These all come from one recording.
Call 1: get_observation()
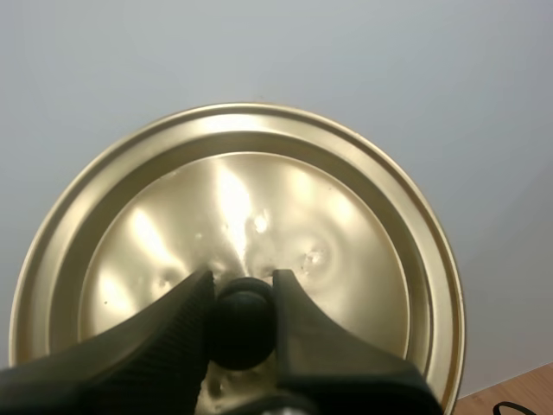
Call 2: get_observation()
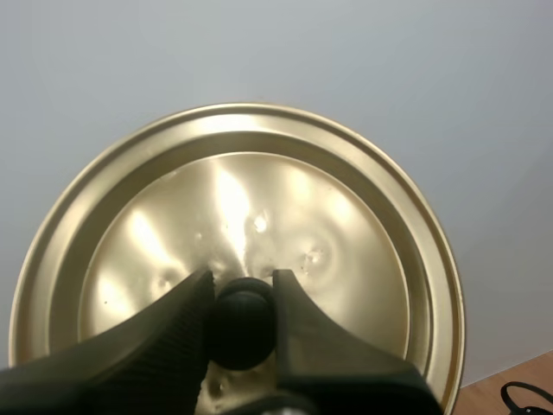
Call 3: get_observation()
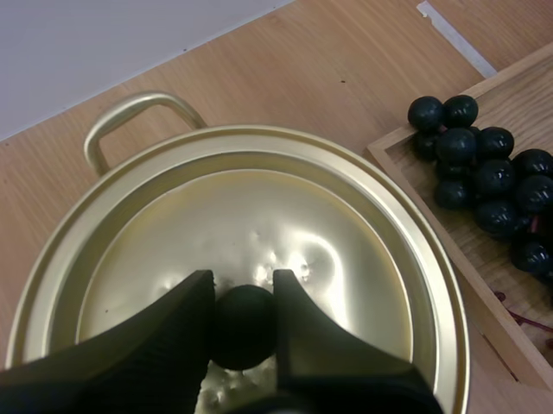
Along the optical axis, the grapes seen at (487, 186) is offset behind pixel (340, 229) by 0.034 m.
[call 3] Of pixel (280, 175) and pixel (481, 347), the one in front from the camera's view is pixel (280, 175).
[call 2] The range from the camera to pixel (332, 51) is 0.343 m.
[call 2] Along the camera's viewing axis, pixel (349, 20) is 0.335 m out.
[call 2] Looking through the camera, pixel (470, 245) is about 0.453 m away.
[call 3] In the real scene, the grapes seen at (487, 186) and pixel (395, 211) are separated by 0.070 m, point to point.
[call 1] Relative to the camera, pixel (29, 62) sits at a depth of 0.322 m.
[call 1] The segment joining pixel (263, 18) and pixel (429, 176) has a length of 0.258 m.
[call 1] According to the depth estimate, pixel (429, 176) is 0.405 m from the camera.
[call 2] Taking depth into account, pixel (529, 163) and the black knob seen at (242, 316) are 0.459 m apart.
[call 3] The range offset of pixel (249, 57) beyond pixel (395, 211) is 0.115 m.
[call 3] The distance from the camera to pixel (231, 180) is 0.151 m.
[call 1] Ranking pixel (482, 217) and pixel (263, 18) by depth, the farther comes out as pixel (482, 217).
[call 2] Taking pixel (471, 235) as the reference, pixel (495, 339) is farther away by 0.079 m.
